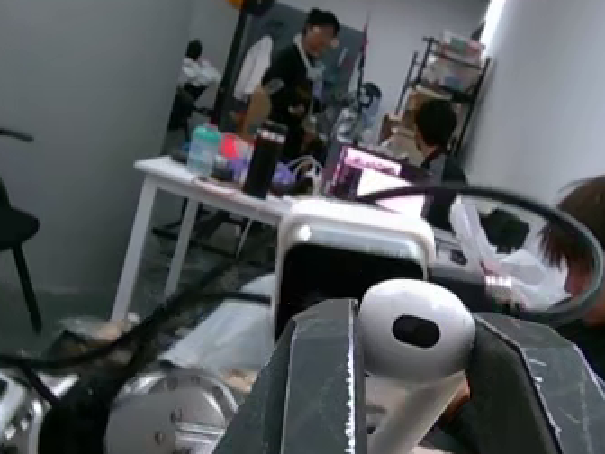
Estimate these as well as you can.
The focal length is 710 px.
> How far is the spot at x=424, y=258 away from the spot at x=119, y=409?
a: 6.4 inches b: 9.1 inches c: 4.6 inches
a
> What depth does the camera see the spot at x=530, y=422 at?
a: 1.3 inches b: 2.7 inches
b
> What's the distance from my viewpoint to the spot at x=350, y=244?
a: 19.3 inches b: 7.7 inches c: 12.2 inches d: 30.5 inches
b
